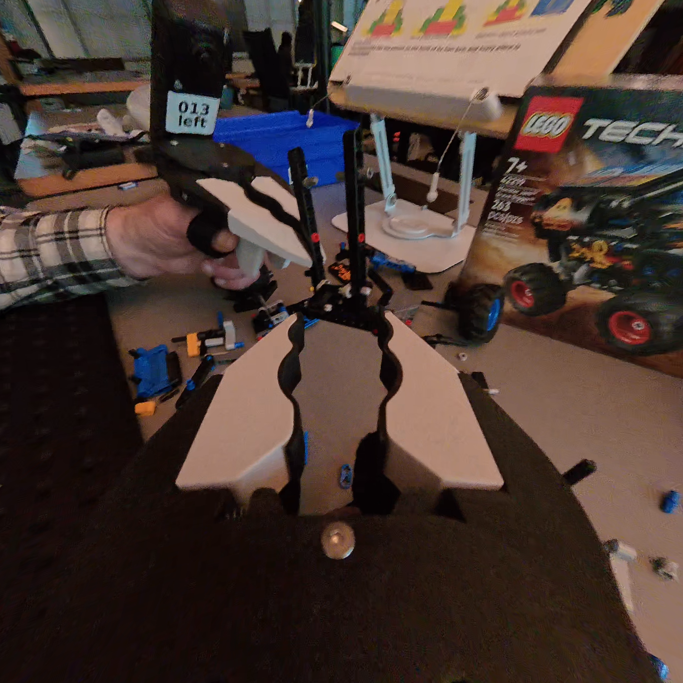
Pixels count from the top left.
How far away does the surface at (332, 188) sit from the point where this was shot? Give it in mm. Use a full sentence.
Relative to the camera, the surface at (332, 188) sits at a depth of 606 millimetres.
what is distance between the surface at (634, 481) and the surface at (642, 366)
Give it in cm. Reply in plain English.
Straight-line distance, the surface at (634, 481) to the surface at (642, 366): 12.7 centimetres.
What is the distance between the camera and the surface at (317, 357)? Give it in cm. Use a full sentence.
From the viewpoint of this photo, the surface at (317, 357) is 27.6 centimetres away.
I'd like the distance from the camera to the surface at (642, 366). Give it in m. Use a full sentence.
The surface at (642, 366) has a depth from the camera of 0.266 metres.
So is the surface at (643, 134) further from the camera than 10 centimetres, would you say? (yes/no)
yes
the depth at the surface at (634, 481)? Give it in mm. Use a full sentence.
Measured from the camera, the surface at (634, 481) is 196 millimetres away.
